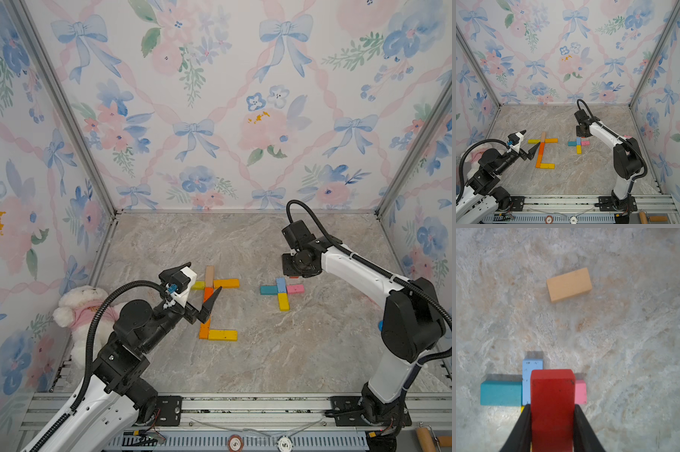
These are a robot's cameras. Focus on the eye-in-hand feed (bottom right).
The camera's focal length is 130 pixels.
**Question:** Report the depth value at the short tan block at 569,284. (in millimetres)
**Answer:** 175 mm

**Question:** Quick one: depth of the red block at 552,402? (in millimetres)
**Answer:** 81 mm

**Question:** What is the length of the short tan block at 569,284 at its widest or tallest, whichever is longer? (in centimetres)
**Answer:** 6 cm

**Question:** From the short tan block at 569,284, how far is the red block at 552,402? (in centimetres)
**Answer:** 15 cm

